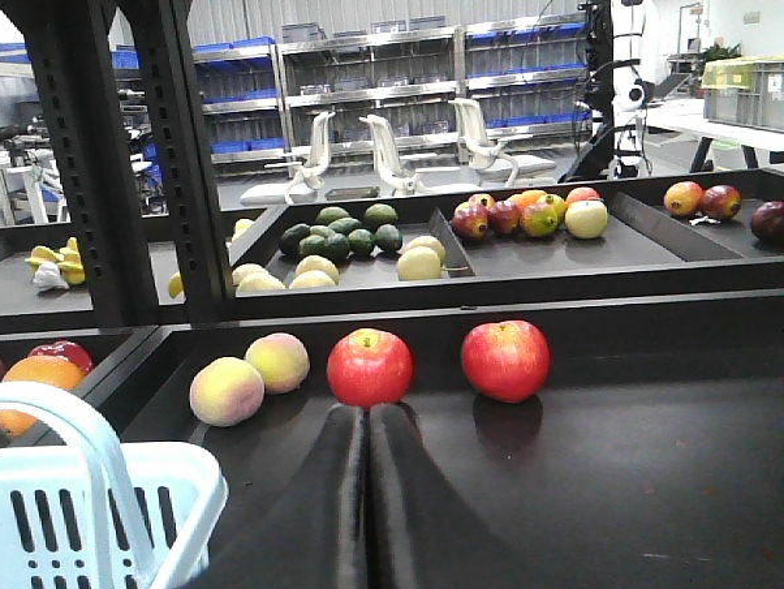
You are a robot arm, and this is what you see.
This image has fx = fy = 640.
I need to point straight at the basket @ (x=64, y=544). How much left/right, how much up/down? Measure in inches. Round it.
Left 8 inches, down 9 inches
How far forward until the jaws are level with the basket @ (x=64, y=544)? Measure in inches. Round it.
9 inches
